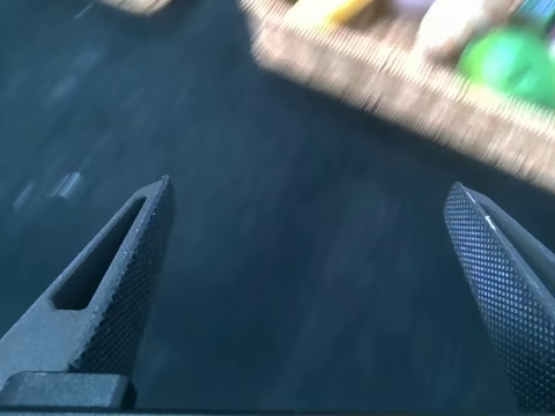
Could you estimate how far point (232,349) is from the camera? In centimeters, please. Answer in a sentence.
From the viewpoint of this photo, point (232,349) is 28.9 centimeters away.
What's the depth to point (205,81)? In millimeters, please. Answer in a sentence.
The z-distance from the camera to point (205,81) is 355 millimeters.
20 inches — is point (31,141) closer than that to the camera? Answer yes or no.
Yes.
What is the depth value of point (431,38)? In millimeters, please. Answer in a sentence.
From the viewpoint of this photo, point (431,38) is 292 millimeters away.
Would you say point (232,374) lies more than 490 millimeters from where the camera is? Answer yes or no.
No.
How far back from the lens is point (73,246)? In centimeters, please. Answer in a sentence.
Point (73,246) appears at a camera distance of 32.8 centimeters.
